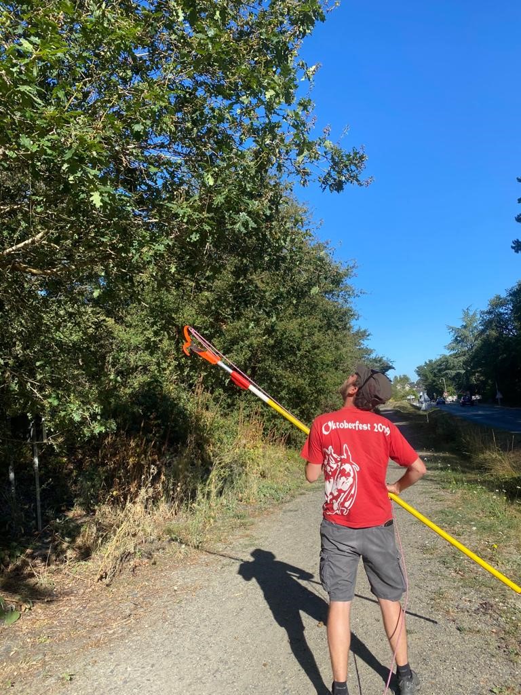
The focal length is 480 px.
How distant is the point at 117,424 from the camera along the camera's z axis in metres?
8.91

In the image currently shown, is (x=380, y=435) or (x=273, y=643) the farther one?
(x=273, y=643)

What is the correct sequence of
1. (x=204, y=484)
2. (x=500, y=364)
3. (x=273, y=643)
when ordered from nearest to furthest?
(x=273, y=643), (x=204, y=484), (x=500, y=364)

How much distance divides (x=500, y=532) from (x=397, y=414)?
155 feet

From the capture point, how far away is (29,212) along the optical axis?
4113 mm

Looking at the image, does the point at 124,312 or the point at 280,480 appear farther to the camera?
the point at 280,480

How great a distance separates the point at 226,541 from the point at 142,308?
342cm

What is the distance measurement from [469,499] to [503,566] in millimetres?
3397

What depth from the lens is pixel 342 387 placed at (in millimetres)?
3084

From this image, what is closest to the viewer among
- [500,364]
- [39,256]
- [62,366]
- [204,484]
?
[39,256]

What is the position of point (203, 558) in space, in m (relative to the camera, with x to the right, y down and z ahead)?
(-0.66, 2.46, 5.58)

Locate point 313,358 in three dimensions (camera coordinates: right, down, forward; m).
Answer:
(1.67, 0.33, 15.20)

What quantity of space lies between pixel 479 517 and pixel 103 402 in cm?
528

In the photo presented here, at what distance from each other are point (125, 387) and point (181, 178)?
5.35 metres

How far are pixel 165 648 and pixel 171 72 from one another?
4770 mm

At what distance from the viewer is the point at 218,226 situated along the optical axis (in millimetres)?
4875

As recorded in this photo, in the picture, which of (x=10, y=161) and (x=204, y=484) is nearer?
(x=10, y=161)

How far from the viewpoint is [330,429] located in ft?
9.39

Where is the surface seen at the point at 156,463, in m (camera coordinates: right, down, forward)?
(-1.87, 2.08, 8.59)

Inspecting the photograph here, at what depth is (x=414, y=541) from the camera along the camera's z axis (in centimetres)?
575

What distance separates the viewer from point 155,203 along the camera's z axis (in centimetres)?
469

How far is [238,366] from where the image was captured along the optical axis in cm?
1277

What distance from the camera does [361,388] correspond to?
9.56 feet
